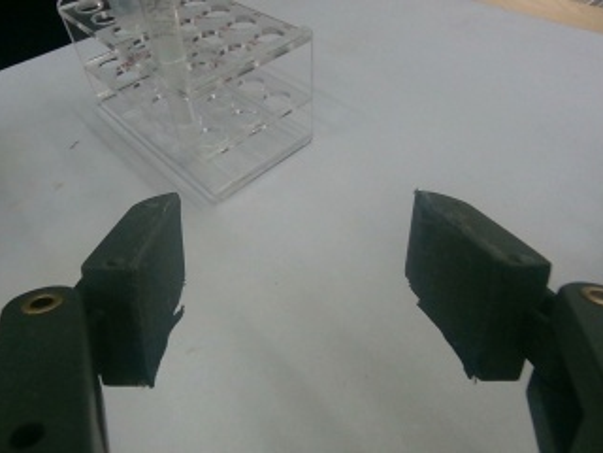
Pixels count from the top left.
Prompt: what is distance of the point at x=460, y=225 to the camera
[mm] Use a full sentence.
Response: From the viewpoint of this photo, the point at x=460, y=225 is 89 millimetres away.

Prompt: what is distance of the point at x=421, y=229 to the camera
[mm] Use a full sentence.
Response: From the viewpoint of this photo, the point at x=421, y=229 is 102 millimetres away.

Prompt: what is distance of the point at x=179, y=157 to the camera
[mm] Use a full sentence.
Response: From the viewpoint of this photo, the point at x=179, y=157 is 258 millimetres away.

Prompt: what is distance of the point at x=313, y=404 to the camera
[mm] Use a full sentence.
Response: From the viewpoint of this photo, the point at x=313, y=404 is 163 millimetres away.

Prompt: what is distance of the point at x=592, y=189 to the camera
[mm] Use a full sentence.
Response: From the viewpoint of this photo, the point at x=592, y=189 is 235 millimetres away.

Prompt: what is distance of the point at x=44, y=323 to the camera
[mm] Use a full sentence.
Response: From the viewpoint of this photo, the point at x=44, y=323 is 62 millimetres away.

